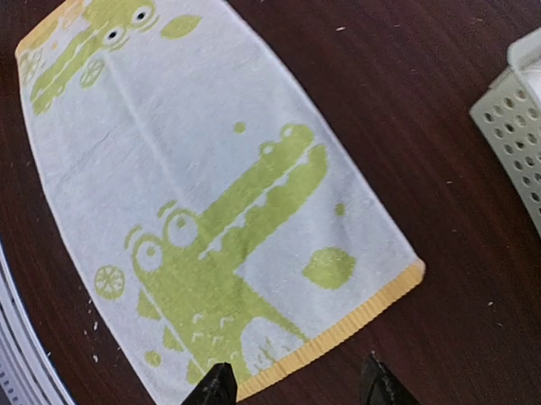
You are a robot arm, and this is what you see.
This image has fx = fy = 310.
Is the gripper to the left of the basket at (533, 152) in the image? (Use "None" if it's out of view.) yes
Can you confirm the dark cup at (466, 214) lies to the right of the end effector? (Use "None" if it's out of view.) None
